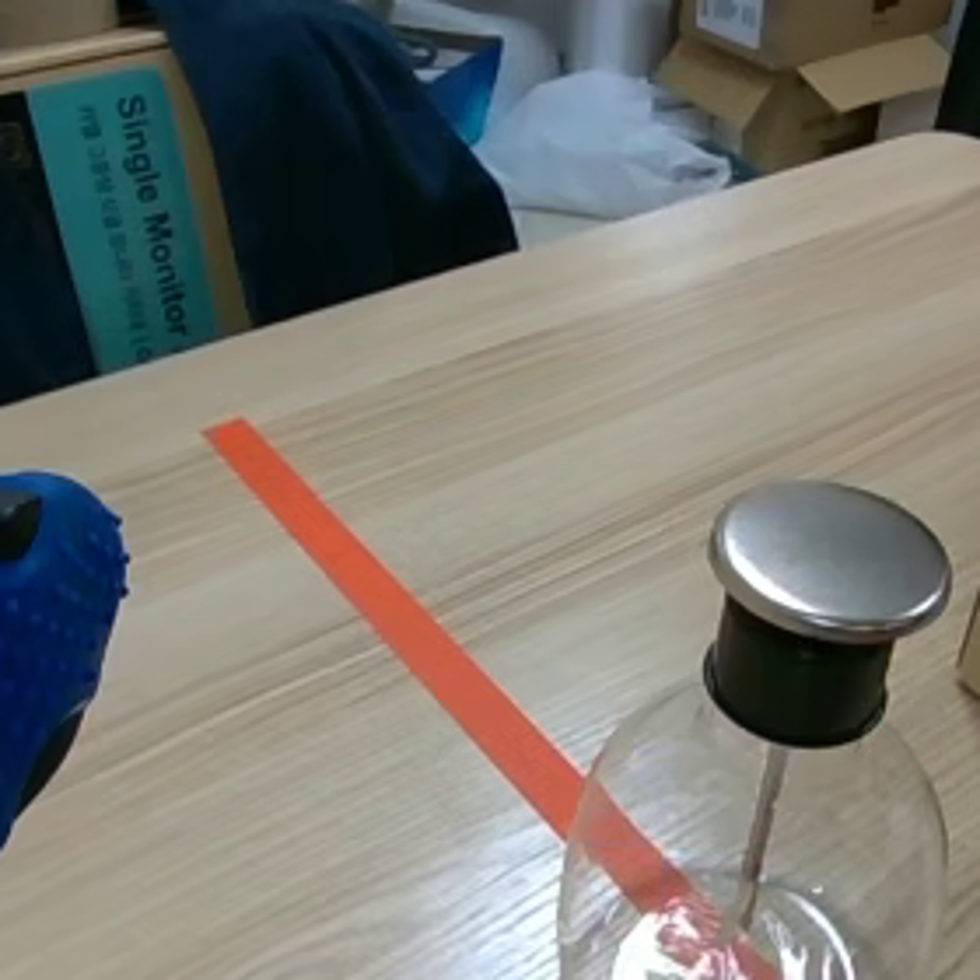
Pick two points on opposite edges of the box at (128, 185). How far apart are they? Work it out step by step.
Physical span ≈ 7.9 cm
Endpoints: (51, 219), (208, 151)
Apparent span = √((208 - 51)² + (219 - 151)²) = 171 px
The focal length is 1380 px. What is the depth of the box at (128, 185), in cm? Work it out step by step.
Distance = focal length · physical span / apparent span = 1380 · 7.9 / 171 = 63.8 cm
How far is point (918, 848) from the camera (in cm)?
31.3
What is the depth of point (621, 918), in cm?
32.0
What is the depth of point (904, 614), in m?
0.264
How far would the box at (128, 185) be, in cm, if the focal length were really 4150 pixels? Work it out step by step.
Distance = focal length · physical span / apparent span = 4150 · 7.9 / 171 = 191.7 cm
